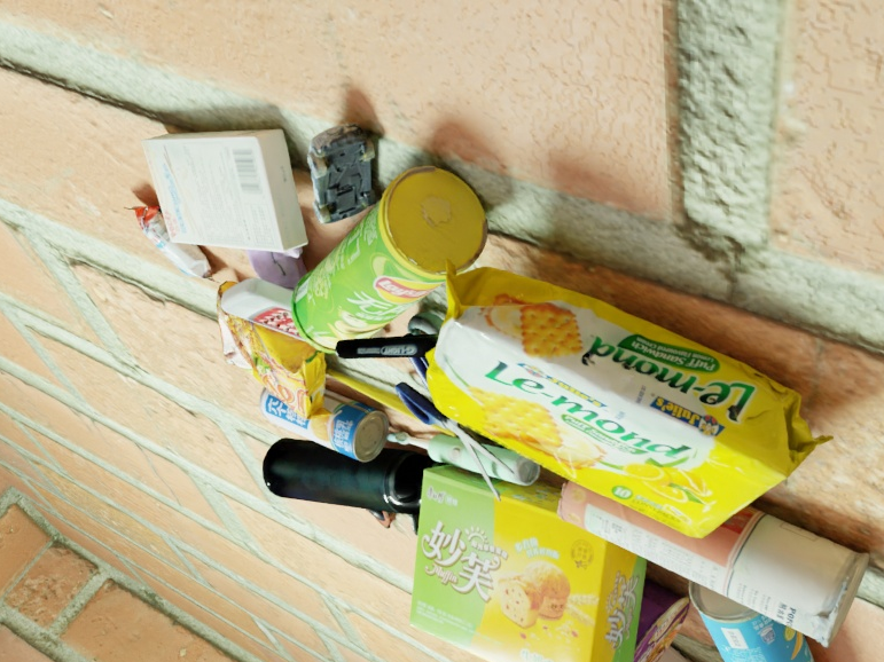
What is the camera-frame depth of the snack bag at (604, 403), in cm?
67.8
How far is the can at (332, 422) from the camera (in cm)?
106.2
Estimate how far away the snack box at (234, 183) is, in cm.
79.6
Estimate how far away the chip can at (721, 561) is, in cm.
77.0
